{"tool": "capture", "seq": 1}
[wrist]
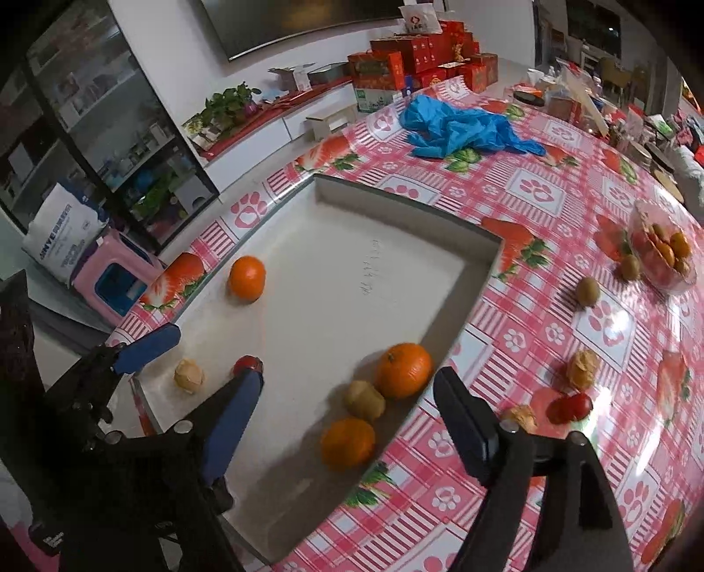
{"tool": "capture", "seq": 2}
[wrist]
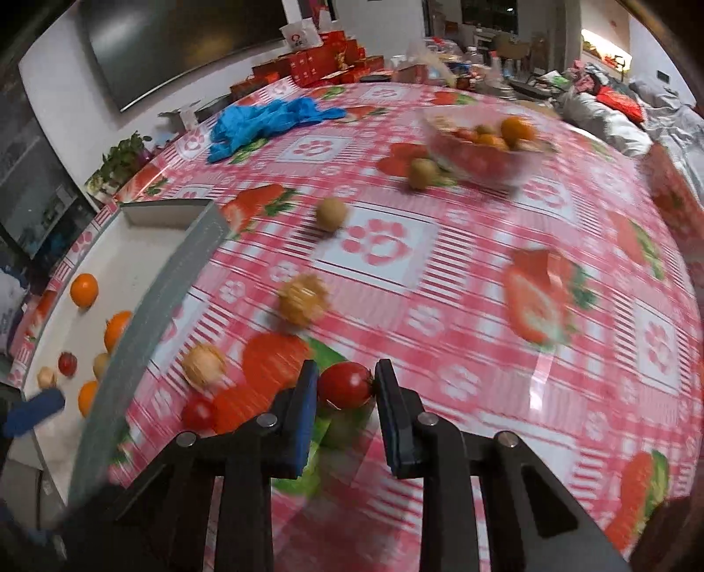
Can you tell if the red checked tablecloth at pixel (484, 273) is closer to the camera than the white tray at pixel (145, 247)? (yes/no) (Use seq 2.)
Yes

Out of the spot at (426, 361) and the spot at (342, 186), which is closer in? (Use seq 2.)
The spot at (426, 361)

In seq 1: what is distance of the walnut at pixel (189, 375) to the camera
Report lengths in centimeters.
20 cm

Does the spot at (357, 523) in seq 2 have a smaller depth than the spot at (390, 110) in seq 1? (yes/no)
Yes

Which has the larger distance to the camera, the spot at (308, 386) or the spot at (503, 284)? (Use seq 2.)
The spot at (503, 284)

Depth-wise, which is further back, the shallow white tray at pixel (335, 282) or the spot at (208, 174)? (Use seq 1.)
The spot at (208, 174)

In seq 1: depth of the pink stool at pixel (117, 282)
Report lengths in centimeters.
84 cm

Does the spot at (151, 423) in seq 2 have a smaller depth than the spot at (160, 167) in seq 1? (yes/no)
Yes

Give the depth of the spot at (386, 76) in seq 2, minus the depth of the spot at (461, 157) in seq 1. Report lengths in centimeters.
28 cm

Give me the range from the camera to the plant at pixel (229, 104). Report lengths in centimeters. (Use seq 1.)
114 cm

